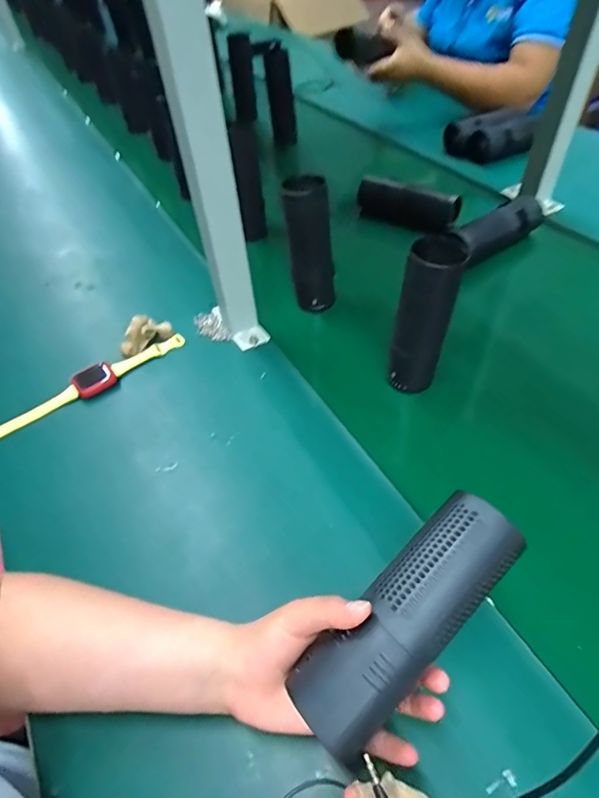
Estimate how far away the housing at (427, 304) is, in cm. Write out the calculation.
Endpoints: (446, 234), (399, 391)
Physical size ~ 17.3 cm
Size in pixels = sqrt((446 - 399)**2 + (391 - 234)**2) = 164 px
Focal length ~ 460 px
Distance = focal length * physical size / size in pixels = 460 * 17.3 / 164 = 48.5 cm
